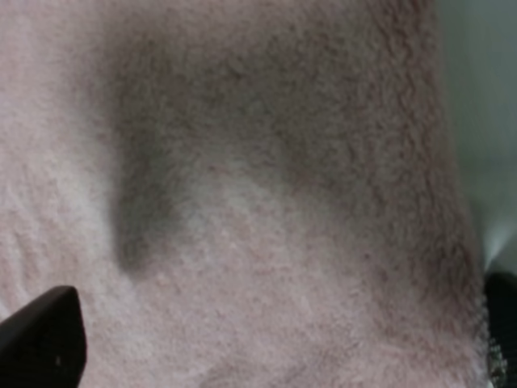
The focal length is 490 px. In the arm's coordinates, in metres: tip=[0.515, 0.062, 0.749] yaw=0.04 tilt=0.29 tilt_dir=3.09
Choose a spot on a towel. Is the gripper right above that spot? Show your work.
Towel: pixel (232, 169)
Going straight down, the gripper lands at: (276, 315)
Gap right in the picture ≈ -0.010 m
Gap up in the picture ≈ 0.038 m
Picture right, in the arm's axes = (cos(yaw), sin(yaw)) = (cos(0.04), sin(0.04)) = (0.999, 0.040)
Picture up, in the arm's axes = (-sin(yaw), cos(yaw)) = (-0.040, 0.999)
Move = gap right * picture right + gap up * picture up = -0.010 * (0.999, 0.040) + 0.038 * (-0.040, 0.999) = (-0.012, 0.038) m
New position = tip + move = (0.515, 0.062) + (-0.012, 0.038) = (0.503, 0.100) m
Length of the move = sqrt((-0.012)^2 + 0.038^2) = 0.040 m
Lined up (within 0.02 m)? 0.040 >= 0.02, so no
